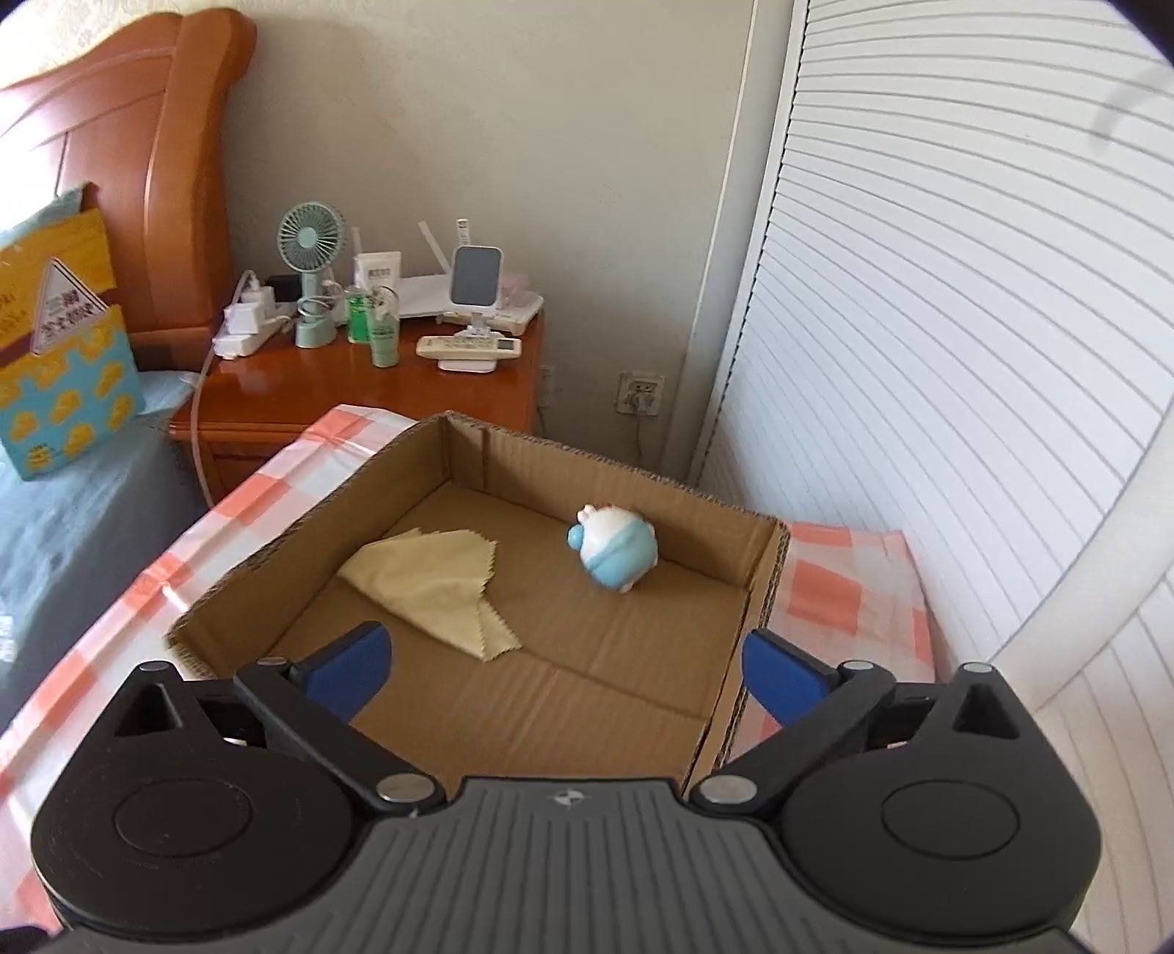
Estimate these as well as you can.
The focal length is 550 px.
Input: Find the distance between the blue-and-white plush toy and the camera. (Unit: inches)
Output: 12.7 inches
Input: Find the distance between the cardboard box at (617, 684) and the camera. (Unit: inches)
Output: 11.3 inches
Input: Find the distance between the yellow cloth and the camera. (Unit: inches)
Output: 12.2 inches
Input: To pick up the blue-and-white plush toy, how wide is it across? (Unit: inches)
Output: 2.1 inches
